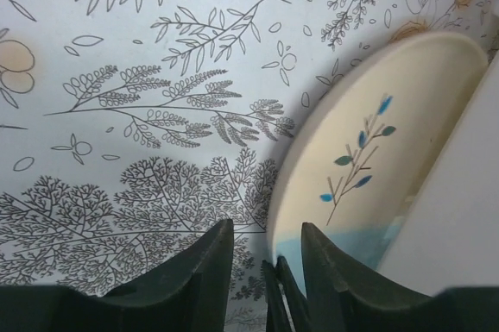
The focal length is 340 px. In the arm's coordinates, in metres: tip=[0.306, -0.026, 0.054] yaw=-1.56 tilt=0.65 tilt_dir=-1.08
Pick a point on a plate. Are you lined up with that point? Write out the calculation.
Plate: at (380, 142)
Where the gripper would land if it went straight down: (224, 186)
Error right in the image ≈ 0.108 m
Error up in the image ≈ 0.000 m
Image right, in the arm's axes = (cos(yaw), sin(yaw)) = (cos(-1.56), sin(-1.56)) = (0.011, -1.000)
Image up, in the arm's axes = (-sin(yaw), cos(yaw)) = (1.000, 0.011)
Move = error right * image right + error up * image up = 0.108 * (0.011, -1.000) + 0.000 * (1.000, 0.011) = (0.001, -0.108) m
Target = tip + move = (0.306, -0.026) + (0.001, -0.108) = (0.307, -0.134) m
Length of the move = sqrt(0.001^2 + (-0.108)^2) = 0.108 m
Lined up (within 0.02 m)? 0.108 >= 0.02, so no
